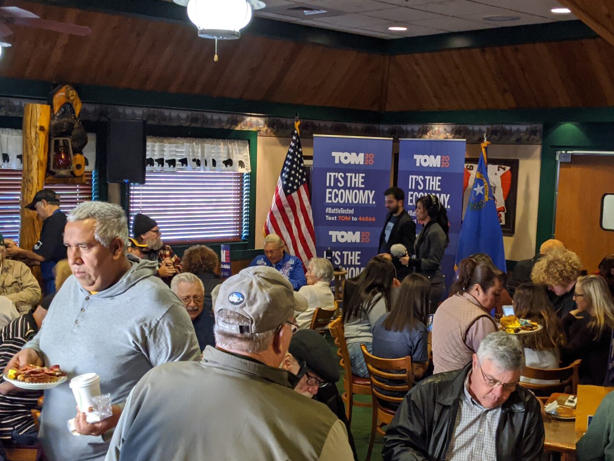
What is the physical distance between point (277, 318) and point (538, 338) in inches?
132

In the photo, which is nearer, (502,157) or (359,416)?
(359,416)

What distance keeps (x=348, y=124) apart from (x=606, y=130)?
3.62 meters

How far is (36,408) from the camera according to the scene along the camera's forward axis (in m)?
4.05

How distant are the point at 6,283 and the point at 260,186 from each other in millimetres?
5021

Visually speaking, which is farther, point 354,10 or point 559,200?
point 559,200

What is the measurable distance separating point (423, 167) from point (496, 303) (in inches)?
182

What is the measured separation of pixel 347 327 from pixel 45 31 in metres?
4.23

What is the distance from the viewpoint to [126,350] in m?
2.74

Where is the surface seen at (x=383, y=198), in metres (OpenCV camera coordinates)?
(0.93, -0.39, 9.54)

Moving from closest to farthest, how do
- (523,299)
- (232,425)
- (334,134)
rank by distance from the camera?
1. (232,425)
2. (523,299)
3. (334,134)

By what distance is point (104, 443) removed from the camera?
2.70m

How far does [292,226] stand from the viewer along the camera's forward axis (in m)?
9.40

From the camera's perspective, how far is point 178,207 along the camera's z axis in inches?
401

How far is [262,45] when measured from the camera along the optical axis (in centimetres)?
936

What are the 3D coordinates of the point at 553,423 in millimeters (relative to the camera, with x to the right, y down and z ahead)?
(1309, 1027, 4158)

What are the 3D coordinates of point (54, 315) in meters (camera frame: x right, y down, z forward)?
(-0.94, 0.32, 2.99)

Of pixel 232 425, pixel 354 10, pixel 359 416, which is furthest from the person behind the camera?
pixel 354 10

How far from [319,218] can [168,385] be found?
25.0 feet

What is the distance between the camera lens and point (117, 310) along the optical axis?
2.78 metres

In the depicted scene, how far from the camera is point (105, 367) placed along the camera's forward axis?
2.75 metres

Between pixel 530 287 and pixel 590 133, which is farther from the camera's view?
pixel 590 133

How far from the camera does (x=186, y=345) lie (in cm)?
275
